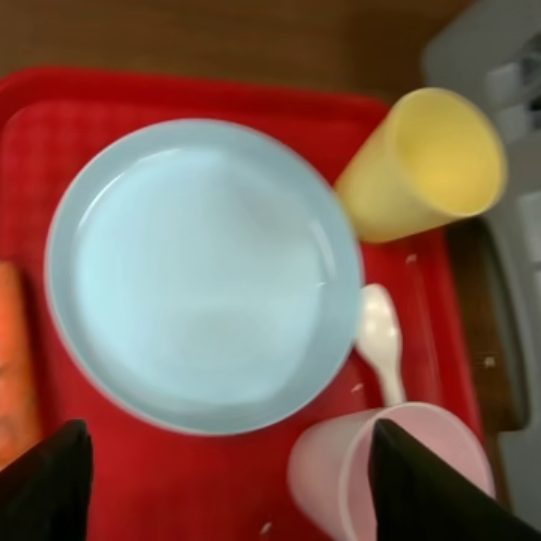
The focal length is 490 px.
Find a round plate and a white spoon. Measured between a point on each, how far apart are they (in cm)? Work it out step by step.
Round plate: at (202, 265), depth ≈ 29.4 cm
White spoon: at (379, 331), depth ≈ 30.7 cm
Difference in the image plane ≈ 11.8 cm
Depth difference = 30.7 - 29.4 = 1.3 cm
Total distance = √(difference in the image plane² + depth difference²) = √(11.8² + 1.3²) = 11.9 cm
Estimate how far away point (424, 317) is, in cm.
33.2
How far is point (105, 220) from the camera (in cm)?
28.3
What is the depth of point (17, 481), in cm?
6.8
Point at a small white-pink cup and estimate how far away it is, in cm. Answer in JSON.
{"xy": [329, 486], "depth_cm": 21.1}
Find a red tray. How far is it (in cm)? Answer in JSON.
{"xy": [185, 487], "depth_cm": 26.1}
